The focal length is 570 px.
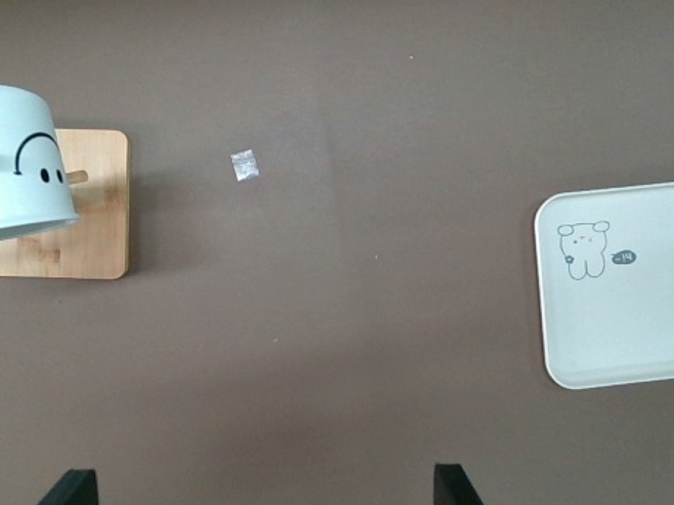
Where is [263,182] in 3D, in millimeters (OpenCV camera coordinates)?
(-81, -76, 622)

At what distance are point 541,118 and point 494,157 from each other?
6.9 cm

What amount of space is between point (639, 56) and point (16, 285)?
734 millimetres

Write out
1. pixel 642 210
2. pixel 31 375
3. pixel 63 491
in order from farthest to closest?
pixel 642 210, pixel 31 375, pixel 63 491

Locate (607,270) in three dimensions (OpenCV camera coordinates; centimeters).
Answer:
(30.2, 2.1, 65.1)

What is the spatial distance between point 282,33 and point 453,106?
203 millimetres

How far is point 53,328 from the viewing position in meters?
0.61

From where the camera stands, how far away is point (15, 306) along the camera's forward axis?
603 mm

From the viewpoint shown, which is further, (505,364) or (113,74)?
(505,364)

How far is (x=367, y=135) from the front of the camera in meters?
0.63

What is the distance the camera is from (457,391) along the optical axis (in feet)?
2.11

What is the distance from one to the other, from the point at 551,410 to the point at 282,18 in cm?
52.9

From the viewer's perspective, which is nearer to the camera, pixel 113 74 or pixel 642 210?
pixel 113 74

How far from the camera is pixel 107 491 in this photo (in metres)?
0.61

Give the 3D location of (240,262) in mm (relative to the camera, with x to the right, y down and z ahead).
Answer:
(-107, 11, 622)

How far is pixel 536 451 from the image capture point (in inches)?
25.65

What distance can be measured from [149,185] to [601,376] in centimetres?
54.8

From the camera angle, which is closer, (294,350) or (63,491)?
(63,491)

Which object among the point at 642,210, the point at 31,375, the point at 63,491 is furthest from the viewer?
the point at 642,210

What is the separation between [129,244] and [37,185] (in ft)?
0.89

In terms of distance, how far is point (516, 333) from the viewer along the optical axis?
647 mm

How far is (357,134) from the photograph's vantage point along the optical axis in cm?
62.9

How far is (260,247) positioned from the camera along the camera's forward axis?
24.53 inches
